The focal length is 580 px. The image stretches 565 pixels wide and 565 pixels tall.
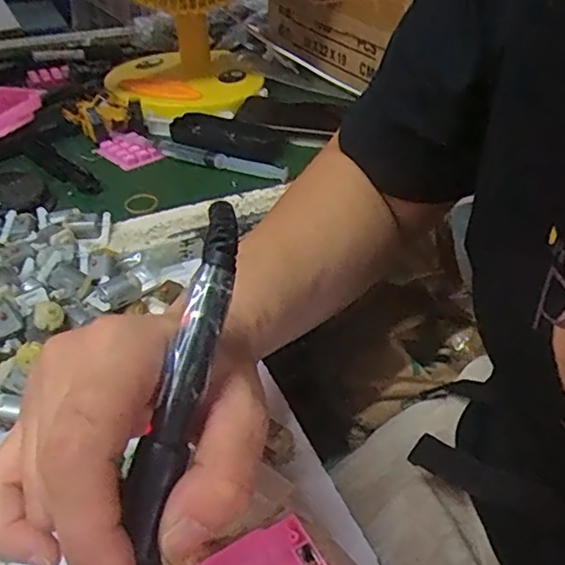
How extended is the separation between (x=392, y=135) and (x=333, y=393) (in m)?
0.617

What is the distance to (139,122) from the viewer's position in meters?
0.614

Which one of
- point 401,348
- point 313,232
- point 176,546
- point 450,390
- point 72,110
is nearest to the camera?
point 176,546

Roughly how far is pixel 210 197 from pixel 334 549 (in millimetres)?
346

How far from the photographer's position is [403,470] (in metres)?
0.398

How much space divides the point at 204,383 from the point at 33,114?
59.7 cm

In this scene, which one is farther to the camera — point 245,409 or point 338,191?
point 338,191

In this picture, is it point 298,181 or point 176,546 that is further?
point 298,181

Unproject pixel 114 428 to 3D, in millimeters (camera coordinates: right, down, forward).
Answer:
(-48, 42, 166)

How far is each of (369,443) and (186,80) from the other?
495 mm

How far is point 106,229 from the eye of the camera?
46.3cm

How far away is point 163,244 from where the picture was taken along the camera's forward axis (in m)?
0.463

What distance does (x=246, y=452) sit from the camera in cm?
18.8

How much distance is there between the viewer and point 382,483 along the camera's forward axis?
401 millimetres

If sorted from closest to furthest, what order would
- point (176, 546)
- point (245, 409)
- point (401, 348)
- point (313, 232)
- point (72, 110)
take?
1. point (176, 546)
2. point (245, 409)
3. point (313, 232)
4. point (72, 110)
5. point (401, 348)

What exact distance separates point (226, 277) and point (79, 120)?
505 millimetres

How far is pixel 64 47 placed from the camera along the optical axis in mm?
969

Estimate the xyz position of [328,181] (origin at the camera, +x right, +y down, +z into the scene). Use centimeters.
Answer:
(3.0, -6.5, 37.4)

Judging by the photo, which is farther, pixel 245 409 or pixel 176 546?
pixel 245 409

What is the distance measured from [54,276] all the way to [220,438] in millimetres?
261

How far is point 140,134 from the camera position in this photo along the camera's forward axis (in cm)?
61.3

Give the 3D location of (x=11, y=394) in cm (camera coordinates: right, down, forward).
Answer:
(-15.8, 6.6, 34.0)

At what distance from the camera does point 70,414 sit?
0.165 meters
